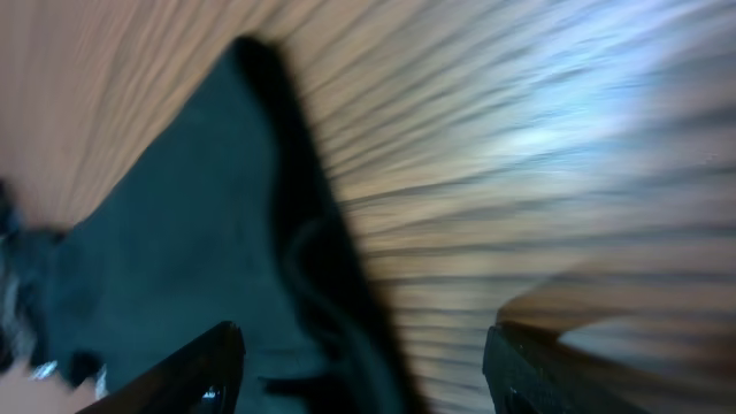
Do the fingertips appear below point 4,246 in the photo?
yes
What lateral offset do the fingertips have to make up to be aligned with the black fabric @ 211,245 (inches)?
left 2.9
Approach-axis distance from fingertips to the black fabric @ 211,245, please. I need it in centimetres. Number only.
8.0
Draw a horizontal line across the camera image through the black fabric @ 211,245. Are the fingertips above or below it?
below
